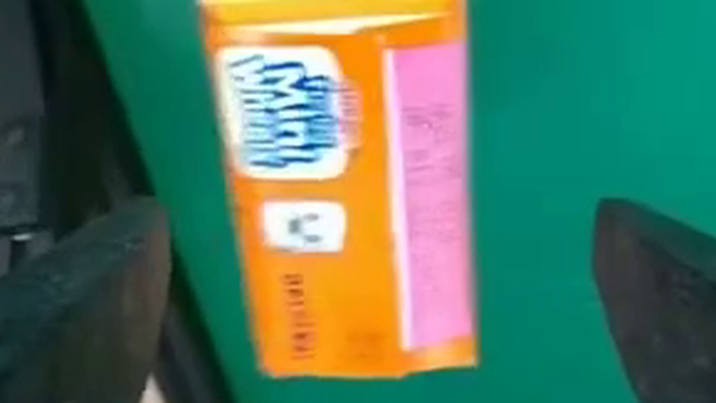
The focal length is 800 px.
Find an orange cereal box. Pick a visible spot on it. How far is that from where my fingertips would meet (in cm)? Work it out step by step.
Where the fingertips would meet: at (385, 231), depth ≈ 11.0 cm
Orange cereal box: at (341, 134), depth ≈ 12.3 cm
Forward = object depth - fingertip depth = 12.3 - 11.0 = 1.3 cm
Right of the fingertips ≈ -0.5 cm
Down from the fingertips ≈ -1.3 cm
Straight-line distance = √(forward² + right² + down²) = √(1.3² + (-0.5)² + (-1.3)²) = 1.9 cm
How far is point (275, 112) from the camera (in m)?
0.124
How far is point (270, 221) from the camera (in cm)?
13.0
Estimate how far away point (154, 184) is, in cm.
27.8
